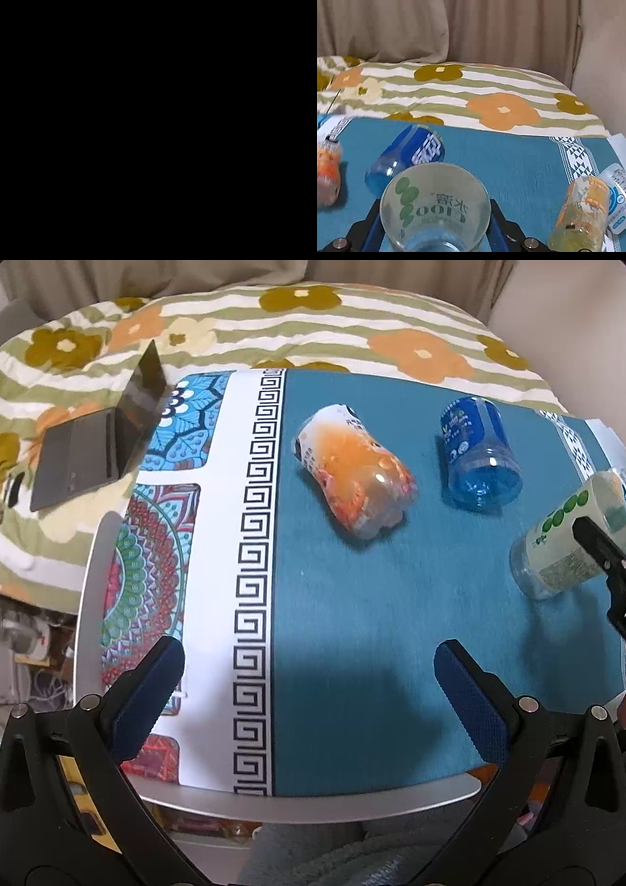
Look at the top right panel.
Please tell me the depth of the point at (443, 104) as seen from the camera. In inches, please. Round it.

31 inches

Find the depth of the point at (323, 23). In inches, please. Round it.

41 inches

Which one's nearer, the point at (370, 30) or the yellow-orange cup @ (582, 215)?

the yellow-orange cup @ (582, 215)

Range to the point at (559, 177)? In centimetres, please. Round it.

27 centimetres

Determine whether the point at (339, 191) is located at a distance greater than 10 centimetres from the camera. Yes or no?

yes

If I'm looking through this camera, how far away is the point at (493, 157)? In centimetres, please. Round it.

29 centimetres

